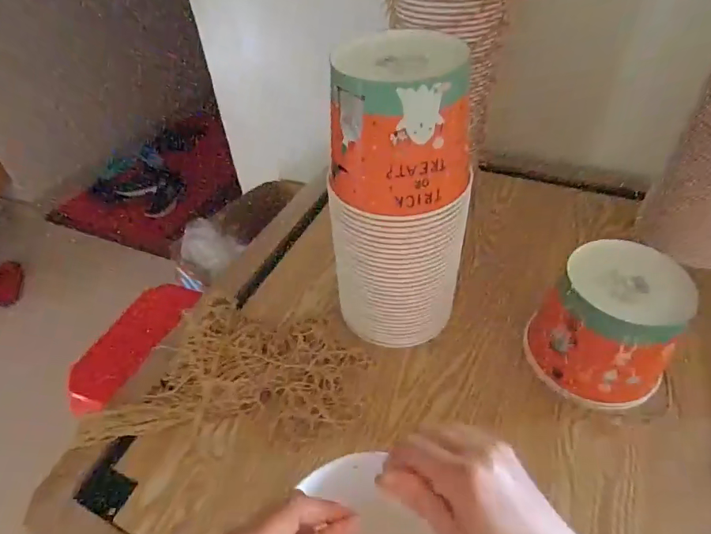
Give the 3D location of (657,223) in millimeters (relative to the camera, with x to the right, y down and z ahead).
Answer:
(506, -73, 742)

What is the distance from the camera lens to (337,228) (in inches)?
21.92

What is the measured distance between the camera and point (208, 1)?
3.911 ft

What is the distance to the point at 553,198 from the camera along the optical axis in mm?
834

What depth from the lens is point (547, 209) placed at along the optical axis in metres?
0.842

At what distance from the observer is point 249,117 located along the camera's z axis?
4.442 feet

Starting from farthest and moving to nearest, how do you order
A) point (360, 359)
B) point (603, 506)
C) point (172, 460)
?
point (360, 359) > point (172, 460) > point (603, 506)

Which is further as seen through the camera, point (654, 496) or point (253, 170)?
point (253, 170)

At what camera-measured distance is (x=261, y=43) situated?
123.1 centimetres

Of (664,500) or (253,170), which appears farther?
(253,170)

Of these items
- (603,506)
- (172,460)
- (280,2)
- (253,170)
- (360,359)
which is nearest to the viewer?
(603,506)

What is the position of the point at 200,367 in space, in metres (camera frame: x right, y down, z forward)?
(-0.195, 0.127, 0.558)

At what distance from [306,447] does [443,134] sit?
1.215 ft

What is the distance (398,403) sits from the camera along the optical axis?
0.555m

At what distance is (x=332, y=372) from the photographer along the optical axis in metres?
0.564

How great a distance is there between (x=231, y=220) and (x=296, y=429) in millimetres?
814

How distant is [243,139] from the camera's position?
1.379m

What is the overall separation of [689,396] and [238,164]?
125.4 centimetres

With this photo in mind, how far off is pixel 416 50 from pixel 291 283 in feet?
1.270

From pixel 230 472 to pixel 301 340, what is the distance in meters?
0.174

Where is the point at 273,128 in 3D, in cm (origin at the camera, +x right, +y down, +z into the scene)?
(-25.3, -43.0, 137.4)

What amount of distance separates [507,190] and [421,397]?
483 mm
